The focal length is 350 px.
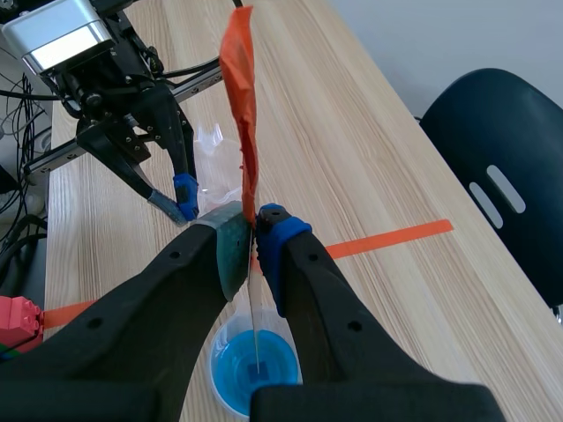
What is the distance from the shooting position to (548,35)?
0.821 metres

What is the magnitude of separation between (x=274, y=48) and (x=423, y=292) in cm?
54.3

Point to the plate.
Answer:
(256, 329)

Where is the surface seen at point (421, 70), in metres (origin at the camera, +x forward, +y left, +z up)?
(1.043, -0.430, 0.434)

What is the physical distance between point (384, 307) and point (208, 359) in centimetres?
21.7

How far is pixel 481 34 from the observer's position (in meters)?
0.898

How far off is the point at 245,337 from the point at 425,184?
1.212ft

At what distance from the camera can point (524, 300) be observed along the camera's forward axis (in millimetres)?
455

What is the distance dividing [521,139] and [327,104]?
359mm

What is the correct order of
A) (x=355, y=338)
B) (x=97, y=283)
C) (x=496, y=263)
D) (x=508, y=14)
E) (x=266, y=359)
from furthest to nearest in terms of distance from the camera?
1. (x=508, y=14)
2. (x=496, y=263)
3. (x=97, y=283)
4. (x=266, y=359)
5. (x=355, y=338)

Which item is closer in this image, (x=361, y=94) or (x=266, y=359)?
(x=266, y=359)

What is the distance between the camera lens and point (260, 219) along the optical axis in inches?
4.57

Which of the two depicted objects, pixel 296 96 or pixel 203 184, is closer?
pixel 203 184

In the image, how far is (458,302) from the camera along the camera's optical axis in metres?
0.442

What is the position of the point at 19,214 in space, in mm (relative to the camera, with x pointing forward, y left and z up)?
(1110, 842, -11)

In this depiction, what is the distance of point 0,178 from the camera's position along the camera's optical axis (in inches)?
41.42

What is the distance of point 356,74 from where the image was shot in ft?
2.243

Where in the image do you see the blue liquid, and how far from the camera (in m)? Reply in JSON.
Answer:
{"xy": [251, 367], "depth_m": 0.357}

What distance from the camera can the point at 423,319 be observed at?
0.425 meters

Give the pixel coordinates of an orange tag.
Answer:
(239,105)
